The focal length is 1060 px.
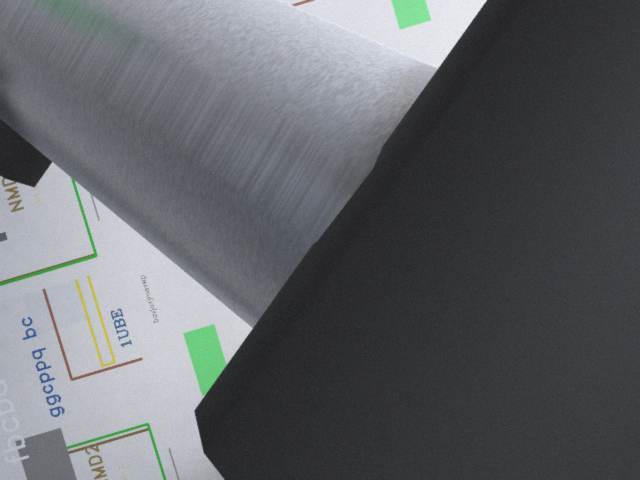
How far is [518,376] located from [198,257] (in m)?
0.104

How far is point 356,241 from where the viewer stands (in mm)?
183

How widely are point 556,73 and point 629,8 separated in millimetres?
15

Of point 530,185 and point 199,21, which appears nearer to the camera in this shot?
point 530,185

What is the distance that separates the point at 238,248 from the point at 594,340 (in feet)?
0.297

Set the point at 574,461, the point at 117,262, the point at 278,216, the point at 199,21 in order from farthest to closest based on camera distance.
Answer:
the point at 117,262, the point at 199,21, the point at 278,216, the point at 574,461

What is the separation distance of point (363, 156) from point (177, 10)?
89mm

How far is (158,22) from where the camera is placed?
0.268 metres

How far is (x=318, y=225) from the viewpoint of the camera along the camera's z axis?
0.672 ft

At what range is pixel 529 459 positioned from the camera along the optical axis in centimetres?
15.8

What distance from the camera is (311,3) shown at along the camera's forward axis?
0.602 m

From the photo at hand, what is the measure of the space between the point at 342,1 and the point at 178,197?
384 millimetres

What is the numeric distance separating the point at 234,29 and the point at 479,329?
0.119 m

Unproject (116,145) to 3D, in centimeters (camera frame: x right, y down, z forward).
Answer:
(-5.1, -2.4, 26.4)

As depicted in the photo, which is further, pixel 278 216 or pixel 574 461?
pixel 278 216

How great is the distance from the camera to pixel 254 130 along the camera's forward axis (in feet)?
0.741

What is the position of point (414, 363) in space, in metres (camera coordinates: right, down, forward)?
(0.015, 0.019, 0.165)

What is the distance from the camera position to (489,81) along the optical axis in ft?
0.587

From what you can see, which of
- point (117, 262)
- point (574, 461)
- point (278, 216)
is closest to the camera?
point (574, 461)

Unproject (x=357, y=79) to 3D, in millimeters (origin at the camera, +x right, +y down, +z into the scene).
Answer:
(8, -34, 222)

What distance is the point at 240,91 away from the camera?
23.4 centimetres

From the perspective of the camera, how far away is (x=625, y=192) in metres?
0.159
